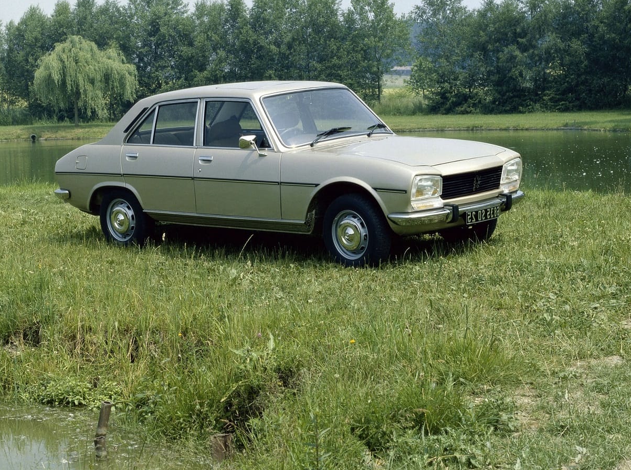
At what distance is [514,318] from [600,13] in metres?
60.3

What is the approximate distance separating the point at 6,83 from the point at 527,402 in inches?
3138

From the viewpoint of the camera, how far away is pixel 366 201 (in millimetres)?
7779

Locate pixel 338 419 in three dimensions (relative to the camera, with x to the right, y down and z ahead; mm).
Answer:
(110, 899, 4063)

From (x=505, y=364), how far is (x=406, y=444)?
41.7 inches

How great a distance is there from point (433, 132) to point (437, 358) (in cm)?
4049

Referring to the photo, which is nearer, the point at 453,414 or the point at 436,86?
the point at 453,414

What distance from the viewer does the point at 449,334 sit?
203 inches

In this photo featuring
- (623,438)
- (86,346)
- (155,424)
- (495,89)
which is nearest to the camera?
(623,438)

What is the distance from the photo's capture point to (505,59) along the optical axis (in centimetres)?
6263

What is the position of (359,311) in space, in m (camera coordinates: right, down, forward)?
(0.32, 0.55, 6.06)

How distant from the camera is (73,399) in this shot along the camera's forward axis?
212 inches

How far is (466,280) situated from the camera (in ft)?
23.4

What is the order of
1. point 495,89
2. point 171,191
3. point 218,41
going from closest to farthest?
point 171,191 → point 495,89 → point 218,41

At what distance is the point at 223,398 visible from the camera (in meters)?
4.75

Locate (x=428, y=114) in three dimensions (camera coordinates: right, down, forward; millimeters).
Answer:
(8669, -9285, 64127)

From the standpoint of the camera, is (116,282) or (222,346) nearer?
(222,346)

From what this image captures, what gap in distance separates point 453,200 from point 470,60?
199 feet

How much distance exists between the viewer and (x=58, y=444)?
4735 mm

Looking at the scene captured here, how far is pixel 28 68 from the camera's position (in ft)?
249

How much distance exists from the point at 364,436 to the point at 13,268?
191 inches

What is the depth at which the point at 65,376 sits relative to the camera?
5.72 metres
